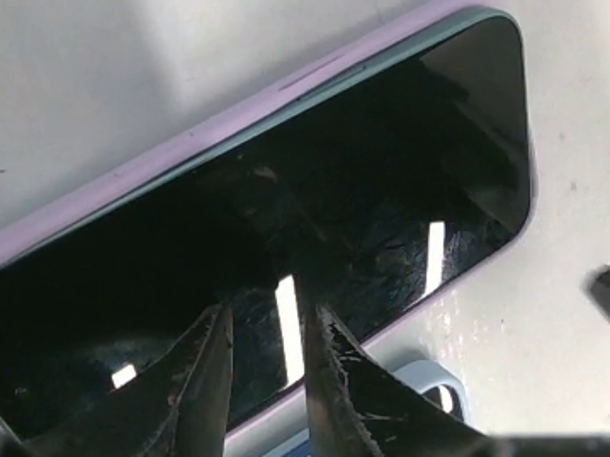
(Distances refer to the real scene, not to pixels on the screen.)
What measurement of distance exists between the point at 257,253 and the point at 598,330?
0.166 m

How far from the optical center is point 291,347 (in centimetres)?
17.1

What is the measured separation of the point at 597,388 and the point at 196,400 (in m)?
0.218

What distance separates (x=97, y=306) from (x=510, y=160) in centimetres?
11.4

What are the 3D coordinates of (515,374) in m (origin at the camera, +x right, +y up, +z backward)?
(0.075, -0.052, -0.241)

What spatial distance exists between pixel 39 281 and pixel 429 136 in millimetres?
96

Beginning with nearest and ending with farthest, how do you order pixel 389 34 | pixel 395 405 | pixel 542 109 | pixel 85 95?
pixel 395 405, pixel 85 95, pixel 389 34, pixel 542 109

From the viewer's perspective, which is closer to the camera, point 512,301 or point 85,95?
point 85,95

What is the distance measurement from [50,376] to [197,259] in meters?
0.040

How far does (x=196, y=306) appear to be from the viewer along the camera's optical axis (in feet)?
0.498

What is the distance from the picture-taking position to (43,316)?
5.23 inches

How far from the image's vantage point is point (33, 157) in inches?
5.17

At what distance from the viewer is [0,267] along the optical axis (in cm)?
12.5

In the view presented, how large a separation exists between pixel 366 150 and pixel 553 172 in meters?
0.085

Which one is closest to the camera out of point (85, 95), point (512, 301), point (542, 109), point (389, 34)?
point (85, 95)

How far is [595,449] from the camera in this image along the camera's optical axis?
1.36 inches

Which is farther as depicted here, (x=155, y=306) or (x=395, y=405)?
(x=155, y=306)

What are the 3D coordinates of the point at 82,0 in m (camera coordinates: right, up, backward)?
(-0.043, 0.044, -0.126)

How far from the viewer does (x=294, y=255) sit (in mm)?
160

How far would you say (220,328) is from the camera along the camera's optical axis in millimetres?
141

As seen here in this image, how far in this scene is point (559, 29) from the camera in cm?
19.5

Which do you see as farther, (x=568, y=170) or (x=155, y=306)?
(x=568, y=170)

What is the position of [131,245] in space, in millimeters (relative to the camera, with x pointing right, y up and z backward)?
(-36, -4, -137)
